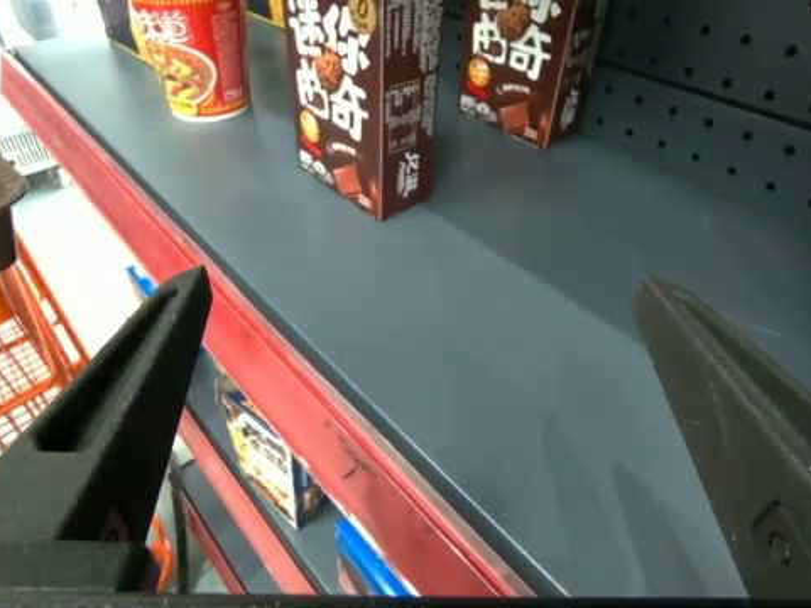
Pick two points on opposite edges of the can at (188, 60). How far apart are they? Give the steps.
Physical span ≈ 7.3 cm
Edge pixels: (149, 60), (245, 60)
Span in the image = 245 - 149 = 96 px
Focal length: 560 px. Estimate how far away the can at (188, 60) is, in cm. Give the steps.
Depth = focal length · physical span / span in the image = 560 · 7.3 / 96 = 42.6 cm
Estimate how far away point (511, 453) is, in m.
0.243
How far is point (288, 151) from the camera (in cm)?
43.0
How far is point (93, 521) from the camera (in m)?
0.073
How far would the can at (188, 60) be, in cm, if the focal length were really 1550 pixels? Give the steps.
Depth = focal length · physical span / span in the image = 1550 · 7.3 / 96 = 117.9 cm
